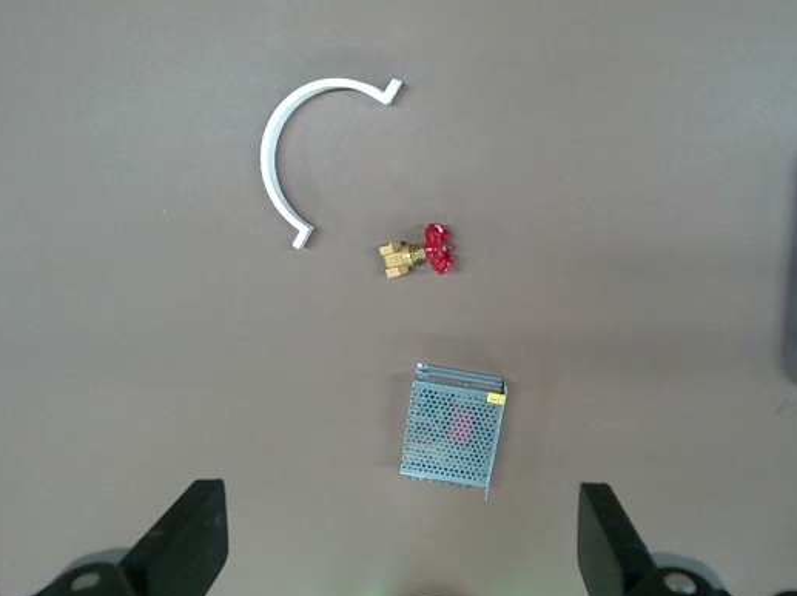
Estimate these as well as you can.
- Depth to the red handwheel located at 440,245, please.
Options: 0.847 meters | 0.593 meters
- 0.593 meters
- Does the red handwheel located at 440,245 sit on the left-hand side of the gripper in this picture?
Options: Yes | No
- No
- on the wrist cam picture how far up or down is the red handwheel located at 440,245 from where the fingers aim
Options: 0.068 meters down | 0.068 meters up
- 0.068 meters up
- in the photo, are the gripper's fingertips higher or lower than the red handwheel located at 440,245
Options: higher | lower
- lower
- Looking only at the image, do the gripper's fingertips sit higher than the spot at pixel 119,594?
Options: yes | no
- yes
